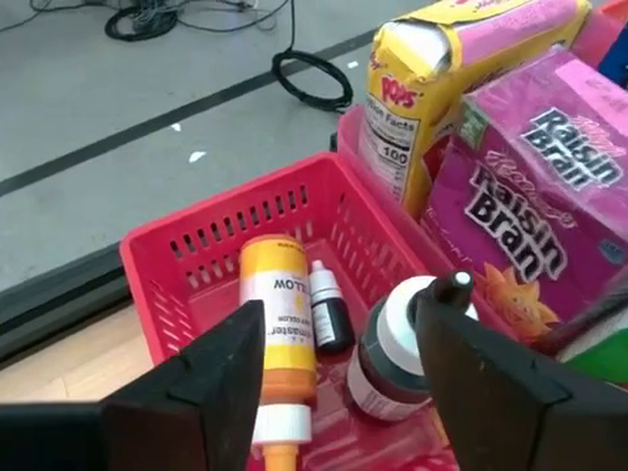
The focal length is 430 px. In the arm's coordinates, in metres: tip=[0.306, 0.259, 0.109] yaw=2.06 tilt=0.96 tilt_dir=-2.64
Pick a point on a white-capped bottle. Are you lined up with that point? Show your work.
White-capped bottle: at (390, 346)
Going straight down, the gripper lands at: (325, 409)
Offset right in the picture ≈ 0.016 m
Offset up in the picture ≈ -0.002 m
Picture right, in the arm's axes = (cos(yaw), sin(yaw)) = (cos(2.06), sin(2.06)) = (-0.470, 0.883)
Picture up, in the arm's axes = (-sin(yaw), cos(yaw)) = (-0.883, -0.470)
Move = offset right · picture right + offset up · picture up = 0.016 · (-0.470, 0.883) + (-0.002) · (-0.883, -0.470) = (-0.006, 0.015) m
New position = tip + move = (0.306, 0.259) + (-0.006, 0.015) = (0.300, 0.274) m
Length of the move = √((-0.006)² + 0.015²) = 0.016 m
Lined up (within 0.02 m)? 0.016 < 0.02, so yes
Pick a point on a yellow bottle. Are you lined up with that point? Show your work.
Yellow bottle: at (279, 329)
Going straight down, the gripper lands at: (325, 409)
Offset right in the picture ≈ -0.021 m
Offset up in the picture ≈ 0.027 m
Picture right, in the arm's axes = (cos(yaw), sin(yaw)) = (cos(2.06), sin(2.06)) = (-0.470, 0.883)
Picture up, in the arm's axes = (-sin(yaw), cos(yaw)) = (-0.883, -0.470)
Move = offset right · picture right + offset up · picture up = -0.021 · (-0.470, 0.883) + 0.027 · (-0.883, -0.470) = (-0.014, -0.031) m
New position = tip + move = (0.306, 0.259) + (-0.014, -0.031) = (0.292, 0.228) m
Length of the move = √((-0.014)² + (-0.031)²) = 0.034 m
Lined up (within 0.02 m)? 0.034 ≥ 0.02, so no
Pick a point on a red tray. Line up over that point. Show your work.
Red tray: at (220, 232)
Going straight down, the gripper lands at: (325, 409)
Offset right in the picture ≈ -0.050 m
Offset up in the picture ≈ 0.076 m
Picture right, in the arm's axes = (cos(yaw), sin(yaw)) = (cos(2.06), sin(2.06)) = (-0.470, 0.883)
Picture up, in the arm's axes = (-sin(yaw), cos(yaw)) = (-0.883, -0.470)
Move = offset right · picture right + offset up · picture up = -0.050 · (-0.470, 0.883) + 0.076 · (-0.883, -0.470) = (-0.044, -0.080) m
New position = tip + move = (0.306, 0.259) + (-0.044, -0.080) = (0.262, 0.179) m
Length of the move = √((-0.044)² + (-0.080)²) = 0.091 m
Lined up to begin with (within 0.02 m)? 0.091 ≥ 0.02, so no
